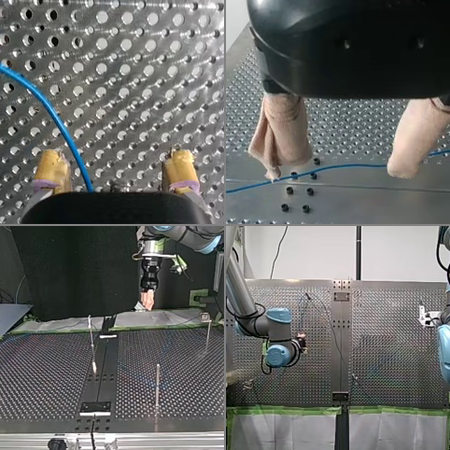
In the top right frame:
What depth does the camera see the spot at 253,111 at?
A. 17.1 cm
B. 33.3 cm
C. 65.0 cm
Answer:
C.
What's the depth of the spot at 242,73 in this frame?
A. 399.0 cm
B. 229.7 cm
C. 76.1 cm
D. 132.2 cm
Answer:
C.
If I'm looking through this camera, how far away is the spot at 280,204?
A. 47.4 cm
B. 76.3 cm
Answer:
A.
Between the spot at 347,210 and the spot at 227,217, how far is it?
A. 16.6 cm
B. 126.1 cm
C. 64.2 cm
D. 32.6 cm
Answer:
A.
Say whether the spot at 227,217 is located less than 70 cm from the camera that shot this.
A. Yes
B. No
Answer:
A.
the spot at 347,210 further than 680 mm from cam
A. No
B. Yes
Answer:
A.
